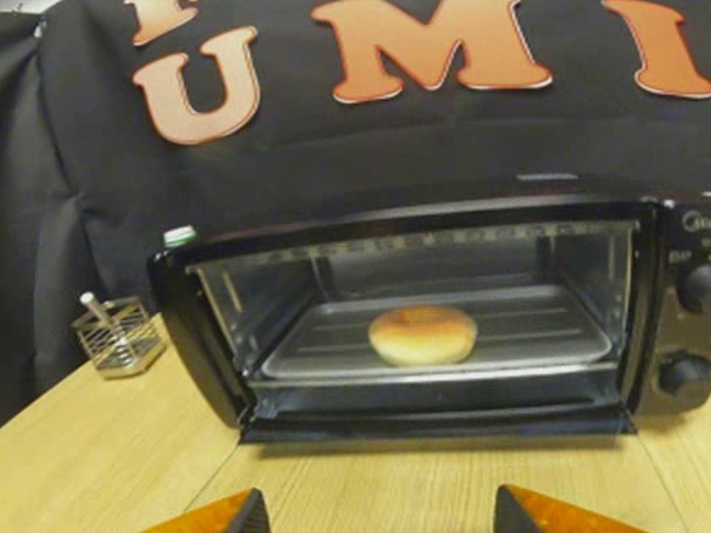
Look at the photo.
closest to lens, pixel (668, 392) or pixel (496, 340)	pixel (668, 392)
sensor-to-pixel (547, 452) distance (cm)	24.5
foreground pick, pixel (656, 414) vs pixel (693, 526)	pixel (693, 526)
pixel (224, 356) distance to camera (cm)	30.1
